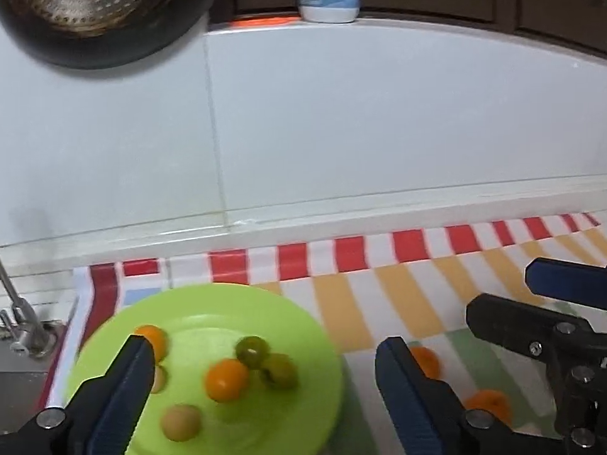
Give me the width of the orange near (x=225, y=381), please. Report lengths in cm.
3.2 cm
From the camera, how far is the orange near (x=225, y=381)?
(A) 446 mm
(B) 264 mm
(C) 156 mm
(B) 264 mm
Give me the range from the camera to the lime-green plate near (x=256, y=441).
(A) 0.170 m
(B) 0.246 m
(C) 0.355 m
(B) 0.246 m
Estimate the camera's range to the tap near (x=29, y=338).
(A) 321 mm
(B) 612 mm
(A) 321 mm
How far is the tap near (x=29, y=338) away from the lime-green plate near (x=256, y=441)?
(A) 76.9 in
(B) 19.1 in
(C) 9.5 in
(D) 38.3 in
(C) 9.5 in
